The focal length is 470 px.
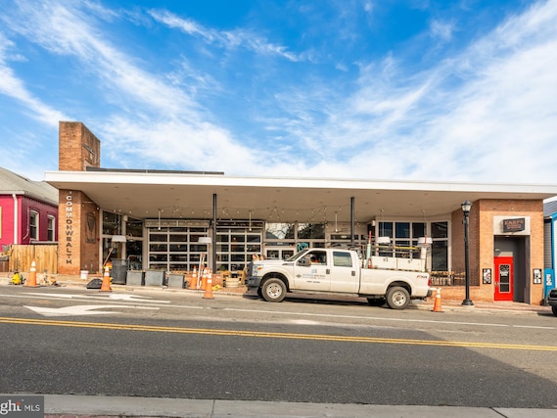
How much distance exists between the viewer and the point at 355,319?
41.2ft

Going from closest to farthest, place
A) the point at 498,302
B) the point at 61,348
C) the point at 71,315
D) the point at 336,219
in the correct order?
the point at 61,348 < the point at 71,315 < the point at 498,302 < the point at 336,219

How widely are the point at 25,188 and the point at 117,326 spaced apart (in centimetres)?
2106

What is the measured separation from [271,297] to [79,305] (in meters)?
6.23

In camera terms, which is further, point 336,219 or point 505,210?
point 336,219

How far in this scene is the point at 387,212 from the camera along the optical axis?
2811 cm

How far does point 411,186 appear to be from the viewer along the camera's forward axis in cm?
2069

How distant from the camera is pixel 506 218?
2250 cm

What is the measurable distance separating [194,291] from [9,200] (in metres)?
12.8

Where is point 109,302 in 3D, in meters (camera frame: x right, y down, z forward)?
(-4.72, 2.62, 13.12)

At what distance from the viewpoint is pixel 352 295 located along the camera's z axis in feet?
53.6

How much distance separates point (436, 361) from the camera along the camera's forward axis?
7894mm

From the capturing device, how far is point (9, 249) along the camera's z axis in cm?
2209

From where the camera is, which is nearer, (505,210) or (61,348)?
(61,348)

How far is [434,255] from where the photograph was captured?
28.1m

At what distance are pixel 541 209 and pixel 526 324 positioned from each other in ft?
35.0

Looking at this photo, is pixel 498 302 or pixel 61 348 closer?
pixel 61 348

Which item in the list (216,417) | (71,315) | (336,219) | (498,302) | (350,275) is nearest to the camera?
(216,417)

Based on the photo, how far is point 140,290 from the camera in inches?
725

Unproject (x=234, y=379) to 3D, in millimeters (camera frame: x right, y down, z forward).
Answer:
(-603, 2336, 6407)

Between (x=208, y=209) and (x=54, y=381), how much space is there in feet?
72.3

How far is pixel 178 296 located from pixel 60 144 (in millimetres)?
14481

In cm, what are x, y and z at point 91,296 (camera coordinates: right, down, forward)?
(-588, 274, 1481)
